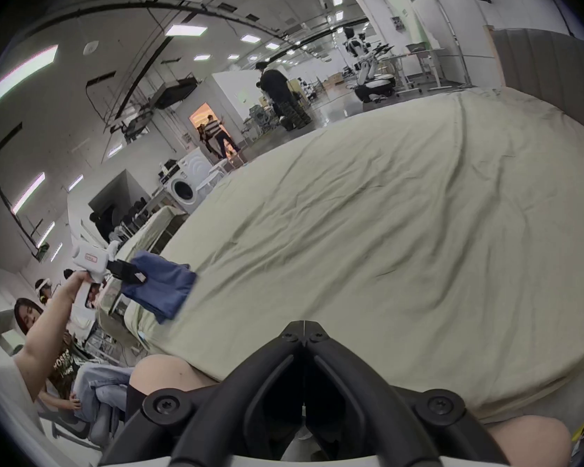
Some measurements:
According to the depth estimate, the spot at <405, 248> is 24 cm from the camera.
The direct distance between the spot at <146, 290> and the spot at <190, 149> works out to 852 cm.
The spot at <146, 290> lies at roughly 45 cm from the camera.
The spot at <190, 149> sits 713 cm from the camera.
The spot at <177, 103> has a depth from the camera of 617 cm.
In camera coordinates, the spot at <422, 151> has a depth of 38 cm.
